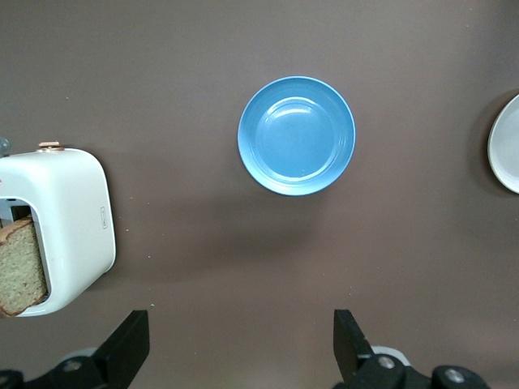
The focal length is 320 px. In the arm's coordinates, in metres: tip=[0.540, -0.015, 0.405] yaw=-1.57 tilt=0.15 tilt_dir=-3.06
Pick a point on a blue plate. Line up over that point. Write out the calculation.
Blue plate: at (296, 129)
Spot straight below the gripper: (253, 177)
Gap right in the picture ≈ 0.077 m
Gap up in the picture ≈ 0.084 m
Picture right, in the arm's axes = (cos(yaw), sin(yaw)) = (cos(-1.57), sin(-1.57)) = (0.001, -1.000)
Picture up, in the arm's axes = (-sin(yaw), cos(yaw)) = (1.000, 0.001)
Move = gap right × picture right + gap up × picture up = 0.077 × (0.001, -1.000) + 0.084 × (1.000, 0.001) = (0.084, -0.077) m
Target = tip + move = (0.540, -0.015) + (0.084, -0.077) = (0.624, -0.092) m
Distance to move = √(0.084² + (-0.077)²) = 0.114 m
Lined up before the move (within 0.02 m)? 0.114 ≥ 0.02, so no
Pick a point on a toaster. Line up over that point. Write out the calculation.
Toaster: at (54, 182)
Spot straight below the gripper: (253, 177)
Gap right in the picture ≈ -0.264 m
Gap up in the picture ≈ 0.025 m
Picture right, in the arm's axes = (cos(yaw), sin(yaw)) = (cos(-1.57), sin(-1.57)) = (0.001, -1.000)
Picture up, in the arm's axes = (-sin(yaw), cos(yaw)) = (1.000, 0.001)
Move = gap right × picture right + gap up × picture up = -0.264 × (0.001, -1.000) + 0.025 × (1.000, 0.001) = (0.025, 0.264) m
Target = tip + move = (0.540, -0.015) + (0.025, 0.264) = (0.565, 0.249) m
Distance to move = √(0.025² + 0.264²) = 0.265 m
Lined up before the move (within 0.02 m)? 0.265 ≥ 0.02, so no
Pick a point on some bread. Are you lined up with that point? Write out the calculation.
Bread: at (22, 277)
Spot straight below the gripper: (253, 177)
Gap right in the picture ≈ -0.295 m
Gap up in the picture ≈ -0.088 m
Picture right, in the arm's axes = (cos(yaw), sin(yaw)) = (cos(-1.57), sin(-1.57)) = (0.001, -1.000)
Picture up, in the arm's axes = (-sin(yaw), cos(yaw)) = (1.000, 0.001)
Move = gap right × picture right + gap up × picture up = -0.295 × (0.001, -1.000) + (-0.088) × (1.000, 0.001) = (-0.088, 0.295) m
Target = tip + move = (0.540, -0.015) + (-0.088, 0.295) = (0.452, 0.280) m
Distance to move = √((-0.088)² + 0.295²) = 0.308 m
Lined up (within 0.02 m)? 0.308 ≥ 0.02, so no
